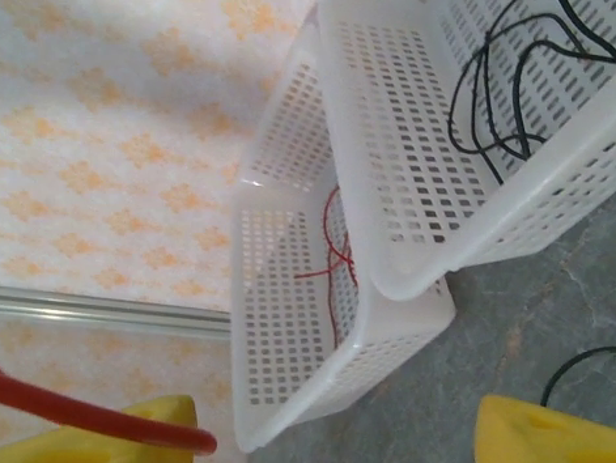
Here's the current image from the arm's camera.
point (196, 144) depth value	629 mm
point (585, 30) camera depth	297 mm
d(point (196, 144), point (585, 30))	449 mm
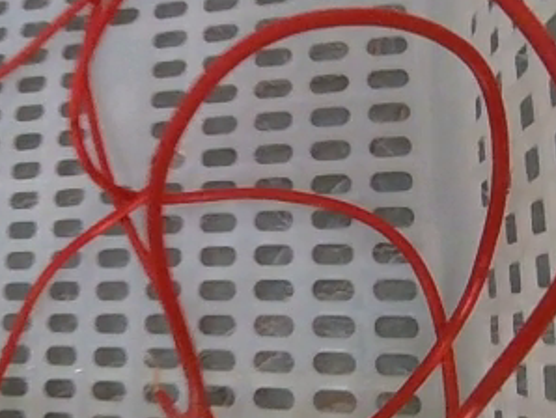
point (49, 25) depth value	223 mm
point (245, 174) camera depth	206 mm
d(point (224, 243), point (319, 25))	65 mm
